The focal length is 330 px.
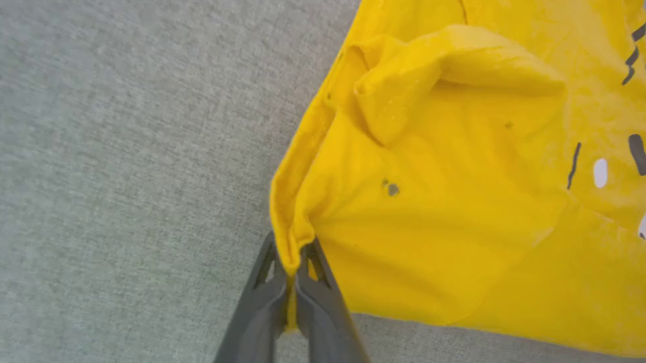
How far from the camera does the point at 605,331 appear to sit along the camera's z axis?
21.2 cm

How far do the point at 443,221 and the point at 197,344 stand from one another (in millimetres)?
103

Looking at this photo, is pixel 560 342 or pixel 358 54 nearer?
pixel 358 54

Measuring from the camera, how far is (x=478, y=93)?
0.140 m

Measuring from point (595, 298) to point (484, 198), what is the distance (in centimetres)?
13.0

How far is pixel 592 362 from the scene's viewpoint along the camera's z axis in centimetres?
23.6

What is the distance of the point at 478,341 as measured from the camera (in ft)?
0.592

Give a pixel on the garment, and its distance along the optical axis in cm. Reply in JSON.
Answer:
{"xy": [478, 180], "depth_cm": 14.4}

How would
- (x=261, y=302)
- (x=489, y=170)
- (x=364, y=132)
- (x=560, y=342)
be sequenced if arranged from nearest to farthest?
1. (x=261, y=302)
2. (x=364, y=132)
3. (x=489, y=170)
4. (x=560, y=342)

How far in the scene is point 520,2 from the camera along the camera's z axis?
16.5 centimetres

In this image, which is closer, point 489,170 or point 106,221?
point 106,221

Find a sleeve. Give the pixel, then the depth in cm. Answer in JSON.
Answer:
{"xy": [445, 73], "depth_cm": 12.6}

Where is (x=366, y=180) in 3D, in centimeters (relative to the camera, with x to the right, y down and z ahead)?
(1.4, 0.0, 11.3)

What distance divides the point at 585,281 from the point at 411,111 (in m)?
0.165

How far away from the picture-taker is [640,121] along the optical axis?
0.735 feet

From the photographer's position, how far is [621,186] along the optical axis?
0.213 m

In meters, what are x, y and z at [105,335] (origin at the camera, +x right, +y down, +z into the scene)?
(-0.070, 0.049, 0.098)

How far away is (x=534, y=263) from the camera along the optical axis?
0.566ft

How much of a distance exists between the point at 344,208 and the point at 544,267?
0.440 ft
